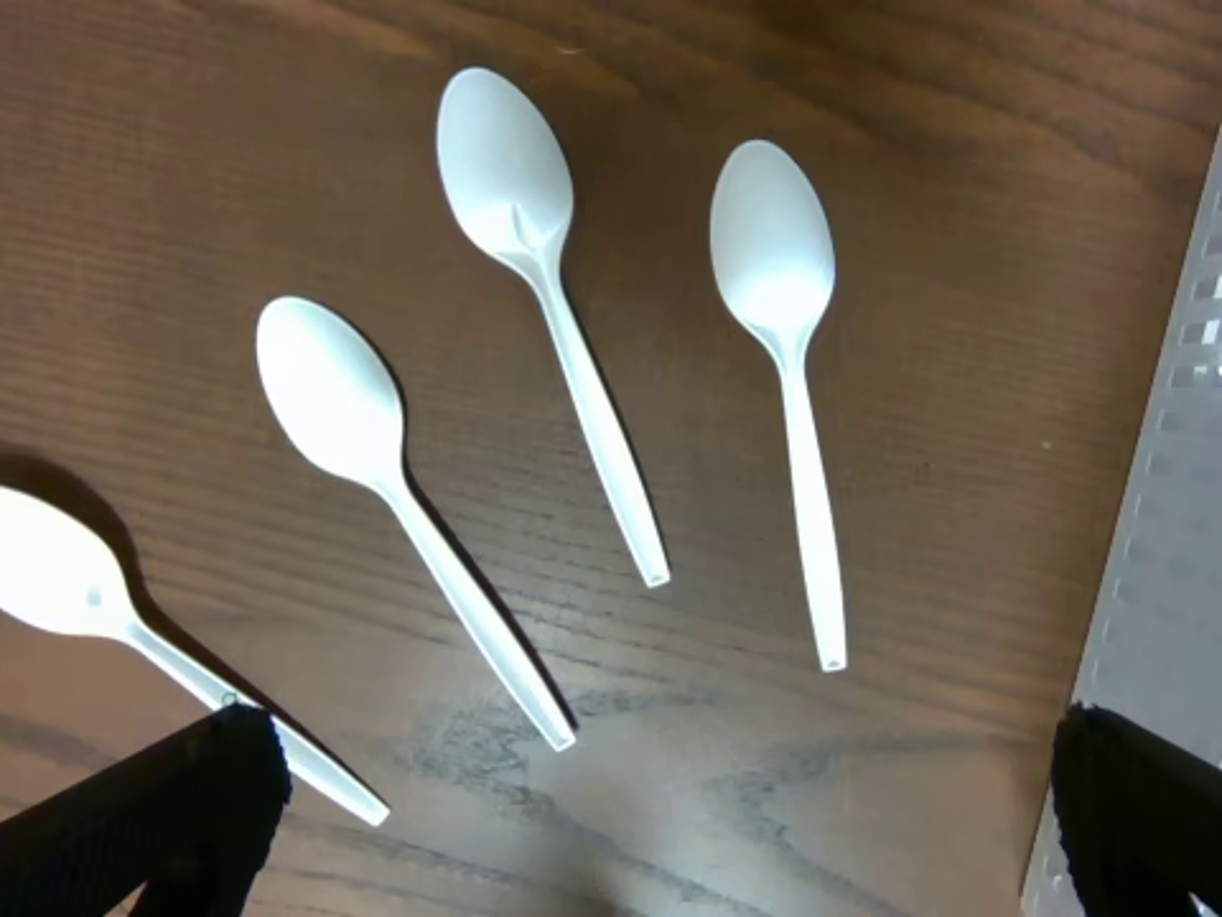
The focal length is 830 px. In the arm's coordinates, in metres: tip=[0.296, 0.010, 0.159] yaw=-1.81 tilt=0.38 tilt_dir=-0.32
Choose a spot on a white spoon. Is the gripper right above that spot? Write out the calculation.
White spoon: at (767, 220)
Where the gripper would land: (635, 521)
Error right in the image: about 0.039 m
Error up in the image: about 0.094 m
Image right, in the arm's axes = (cos(yaw), sin(yaw)) = (cos(-1.81), sin(-1.81)) = (-0.237, -0.972)
Image up, in the arm's axes = (-sin(yaw), cos(yaw)) = (0.972, -0.237)
Move = error right * image right + error up * image up = 0.039 * (-0.237, -0.972) + 0.094 * (0.972, -0.237) = (0.082, -0.060) m
Goal = tip + move = (0.296, 0.010) + (0.082, -0.060) = (0.378, -0.050) m
Length of the move = sqrt(0.082^2 + (-0.060)^2) = 0.102 m
Lined up (within 0.02 m)? 0.102 >= 0.02, so no
